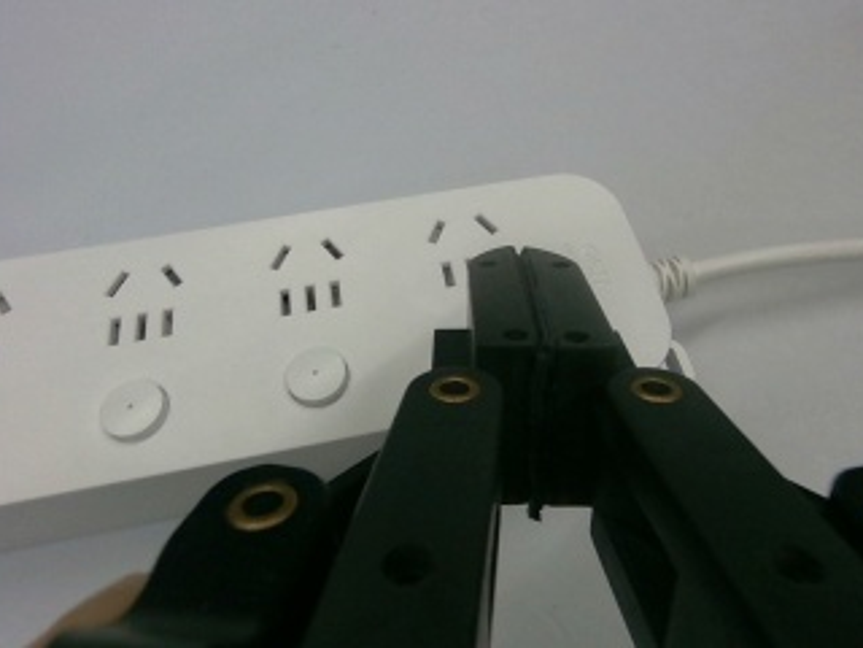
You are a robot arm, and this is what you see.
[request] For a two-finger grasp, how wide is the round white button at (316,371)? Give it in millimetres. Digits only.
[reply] 14
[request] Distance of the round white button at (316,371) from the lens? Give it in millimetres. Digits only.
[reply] 138
